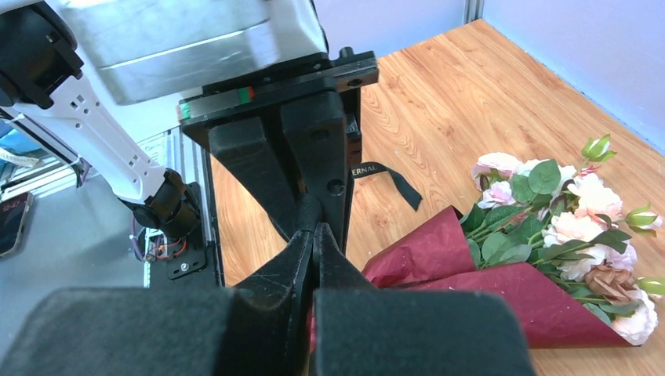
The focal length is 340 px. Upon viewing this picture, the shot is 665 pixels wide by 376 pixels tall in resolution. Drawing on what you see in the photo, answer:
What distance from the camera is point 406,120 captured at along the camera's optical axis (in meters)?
0.670

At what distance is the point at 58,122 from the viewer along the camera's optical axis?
0.366 meters

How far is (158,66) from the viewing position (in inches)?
3.16

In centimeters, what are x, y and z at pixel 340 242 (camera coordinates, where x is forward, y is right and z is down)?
(17.1, 0.6, 2.8)

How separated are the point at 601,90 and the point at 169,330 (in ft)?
2.508

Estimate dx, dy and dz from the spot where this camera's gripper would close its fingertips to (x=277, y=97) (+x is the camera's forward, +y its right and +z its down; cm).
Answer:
(-2.5, -1.3, -5.2)

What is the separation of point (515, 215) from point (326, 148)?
0.392m

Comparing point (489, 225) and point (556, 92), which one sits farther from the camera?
point (556, 92)

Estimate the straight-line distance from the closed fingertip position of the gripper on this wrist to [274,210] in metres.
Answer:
0.023

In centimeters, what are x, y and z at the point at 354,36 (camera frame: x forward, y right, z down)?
(77.3, 5.6, -34.4)

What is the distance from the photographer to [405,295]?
33 mm

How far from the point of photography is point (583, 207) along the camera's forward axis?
0.388m

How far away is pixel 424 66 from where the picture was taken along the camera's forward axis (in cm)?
75.2

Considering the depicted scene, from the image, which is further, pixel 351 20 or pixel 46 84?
pixel 351 20

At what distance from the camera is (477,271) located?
0.396m

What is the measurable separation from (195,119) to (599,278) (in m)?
0.427

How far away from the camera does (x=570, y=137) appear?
563mm

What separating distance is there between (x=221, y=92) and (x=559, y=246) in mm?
399

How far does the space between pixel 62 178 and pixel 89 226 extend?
206 mm

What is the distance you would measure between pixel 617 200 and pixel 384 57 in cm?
56.4

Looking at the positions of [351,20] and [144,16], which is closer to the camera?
[144,16]

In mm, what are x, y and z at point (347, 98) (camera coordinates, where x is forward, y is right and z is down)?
(168, 9, -44)

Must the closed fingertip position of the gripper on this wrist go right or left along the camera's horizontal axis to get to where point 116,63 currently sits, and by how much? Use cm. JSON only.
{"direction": "left", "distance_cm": 4.5}

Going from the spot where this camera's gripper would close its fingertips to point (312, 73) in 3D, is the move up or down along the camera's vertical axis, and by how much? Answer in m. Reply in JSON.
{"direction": "up", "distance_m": 0.062}

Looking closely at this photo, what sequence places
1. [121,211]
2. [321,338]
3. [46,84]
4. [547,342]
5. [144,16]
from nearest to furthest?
[321,338] → [144,16] → [46,84] → [547,342] → [121,211]

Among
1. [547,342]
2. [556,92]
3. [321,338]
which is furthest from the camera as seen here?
[556,92]

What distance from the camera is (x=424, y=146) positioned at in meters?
0.623
